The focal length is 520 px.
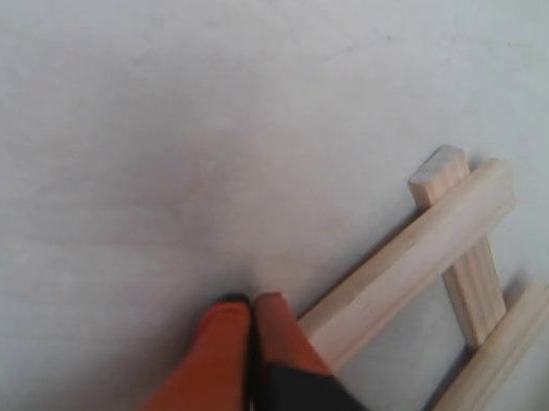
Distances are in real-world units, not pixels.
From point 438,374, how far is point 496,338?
0.026 metres

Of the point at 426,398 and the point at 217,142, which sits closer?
the point at 217,142

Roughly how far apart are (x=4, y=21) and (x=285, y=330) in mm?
70

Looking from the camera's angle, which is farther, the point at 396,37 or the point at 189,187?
the point at 396,37

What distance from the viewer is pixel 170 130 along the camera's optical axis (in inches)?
3.98

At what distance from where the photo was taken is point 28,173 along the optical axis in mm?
86

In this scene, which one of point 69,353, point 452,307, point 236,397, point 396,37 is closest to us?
point 236,397

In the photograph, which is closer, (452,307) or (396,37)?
(396,37)

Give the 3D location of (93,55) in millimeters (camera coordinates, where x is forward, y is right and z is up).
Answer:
(88, -31, 26)

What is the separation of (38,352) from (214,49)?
0.067 m

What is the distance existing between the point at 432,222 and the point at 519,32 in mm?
75

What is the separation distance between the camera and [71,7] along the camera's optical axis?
8.4 centimetres

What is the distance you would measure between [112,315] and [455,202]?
102 mm

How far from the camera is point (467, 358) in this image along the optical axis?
0.677ft

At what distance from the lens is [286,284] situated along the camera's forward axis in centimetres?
13.4

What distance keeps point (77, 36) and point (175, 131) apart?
0.025 m

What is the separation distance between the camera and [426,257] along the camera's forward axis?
0.494 ft

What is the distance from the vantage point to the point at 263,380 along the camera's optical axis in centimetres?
8.8

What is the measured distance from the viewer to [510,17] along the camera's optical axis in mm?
169

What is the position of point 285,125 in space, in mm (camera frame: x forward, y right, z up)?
(120, 2, 19)

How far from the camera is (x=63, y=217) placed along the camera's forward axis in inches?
3.62

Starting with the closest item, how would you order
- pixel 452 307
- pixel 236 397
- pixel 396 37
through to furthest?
pixel 236 397 → pixel 396 37 → pixel 452 307

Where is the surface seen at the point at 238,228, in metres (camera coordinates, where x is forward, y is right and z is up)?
(0.119, -0.008, -0.005)
